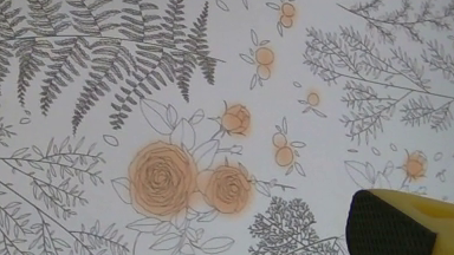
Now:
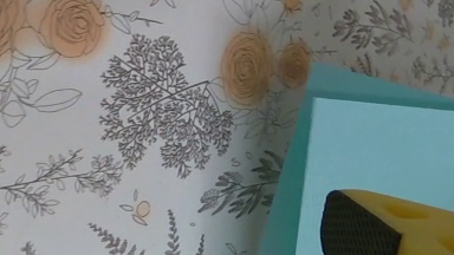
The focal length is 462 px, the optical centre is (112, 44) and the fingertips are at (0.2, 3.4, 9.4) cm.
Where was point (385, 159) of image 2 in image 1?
out of view
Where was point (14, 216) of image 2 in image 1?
out of view
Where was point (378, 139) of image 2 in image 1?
out of view
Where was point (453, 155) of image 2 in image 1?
out of view
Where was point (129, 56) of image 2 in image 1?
[269, 213]
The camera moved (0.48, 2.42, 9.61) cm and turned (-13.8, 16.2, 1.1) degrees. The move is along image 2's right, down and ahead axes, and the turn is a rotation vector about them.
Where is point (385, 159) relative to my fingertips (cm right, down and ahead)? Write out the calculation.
In image 1: out of view, so can't triangulate
Depth by eye: about 20.0 cm
Right of the camera = (x - centre x) * depth / focal length = (385 - 112) * 20.0 / 462 = 11.8 cm
Down from the camera = (y - centre y) * depth / focal length = (159 - 44) * 20.0 / 462 = 5.0 cm
From the fingertips = (right, down, depth) - fingertips = (11.8, 5.0, 20.0) - (0.2, 3.4, 9.4) = (11.6, 1.6, 10.6) cm
Would the fingertips close on that exact spot? no
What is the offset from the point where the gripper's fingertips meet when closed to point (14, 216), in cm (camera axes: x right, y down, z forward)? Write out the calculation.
In image 1: out of view, so can't triangulate
Depth by eye: about 17.3 cm
Right of the camera = (x - centre x) * depth / focal length = (14 - 112) * 17.3 / 462 = -3.7 cm
Down from the camera = (y - centre y) * depth / focal length = (216 - 44) * 17.3 / 462 = 6.4 cm
From the fingertips = (right, down, depth) - fingertips = (-3.7, 6.4, 17.3) - (0.2, 3.4, 9.4) = (-3.9, 3.0, 7.9) cm
Would the fingertips close on that exact spot? no
